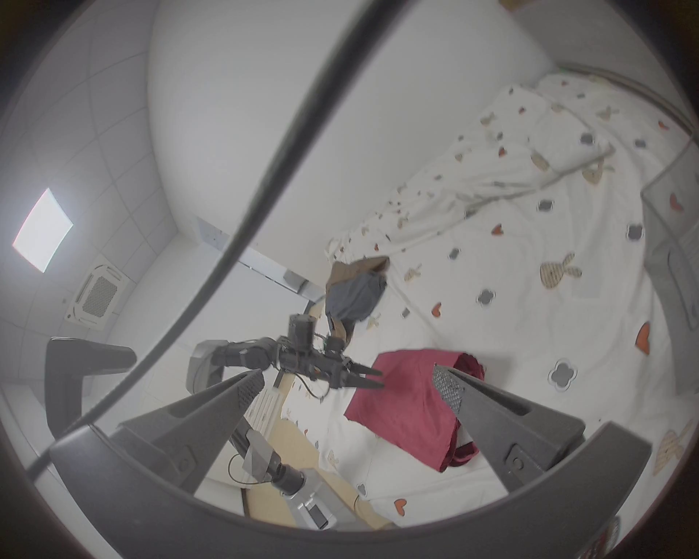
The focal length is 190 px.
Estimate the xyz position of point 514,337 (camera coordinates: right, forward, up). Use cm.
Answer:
(29.8, 26.7, -10.3)

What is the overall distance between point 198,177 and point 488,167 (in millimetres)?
2341

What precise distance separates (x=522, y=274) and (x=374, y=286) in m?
0.544

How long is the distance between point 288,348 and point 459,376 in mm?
340

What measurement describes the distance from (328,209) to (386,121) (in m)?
0.775

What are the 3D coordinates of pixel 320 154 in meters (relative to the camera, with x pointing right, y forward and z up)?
(-0.185, 1.057, 0.801)

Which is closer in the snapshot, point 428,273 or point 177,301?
point 428,273

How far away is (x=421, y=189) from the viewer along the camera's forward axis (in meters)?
0.832

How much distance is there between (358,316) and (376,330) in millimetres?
138

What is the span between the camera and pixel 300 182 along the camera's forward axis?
1.276m

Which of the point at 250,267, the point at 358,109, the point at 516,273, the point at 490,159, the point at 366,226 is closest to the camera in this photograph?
the point at 516,273

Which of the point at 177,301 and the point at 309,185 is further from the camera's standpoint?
the point at 177,301

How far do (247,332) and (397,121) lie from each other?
332.2 cm

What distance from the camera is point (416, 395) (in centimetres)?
32.3

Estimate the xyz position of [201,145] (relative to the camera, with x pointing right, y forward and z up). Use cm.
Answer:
(-126.9, 113.5, 115.9)

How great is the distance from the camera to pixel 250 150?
1120 mm

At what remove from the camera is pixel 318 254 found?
6.430 ft

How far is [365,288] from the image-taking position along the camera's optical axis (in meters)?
0.773

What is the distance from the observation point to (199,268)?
272.5 centimetres

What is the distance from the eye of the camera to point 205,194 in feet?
5.437

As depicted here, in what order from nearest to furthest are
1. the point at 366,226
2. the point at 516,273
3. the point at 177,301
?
1. the point at 516,273
2. the point at 366,226
3. the point at 177,301

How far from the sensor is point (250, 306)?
3.067m

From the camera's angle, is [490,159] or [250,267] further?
[250,267]
